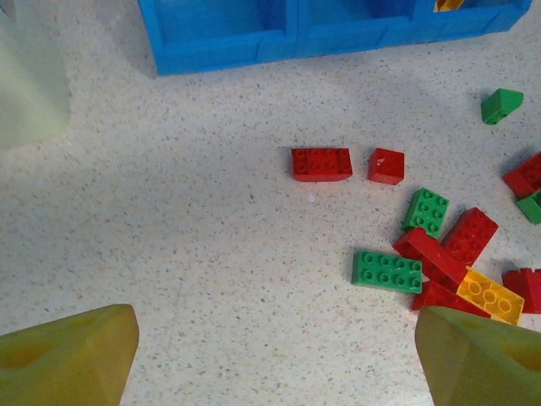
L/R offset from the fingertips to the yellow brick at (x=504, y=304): 9 inches right.
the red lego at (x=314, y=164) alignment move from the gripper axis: 2 inches right and 2 inches down.
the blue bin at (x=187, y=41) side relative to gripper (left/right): Left.
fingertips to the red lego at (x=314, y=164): 10 inches.
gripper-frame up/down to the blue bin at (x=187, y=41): 3 inches up.
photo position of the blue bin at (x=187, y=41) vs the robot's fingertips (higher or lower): Higher.
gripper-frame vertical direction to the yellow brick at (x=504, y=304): Down.
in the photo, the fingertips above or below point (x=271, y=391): Above.
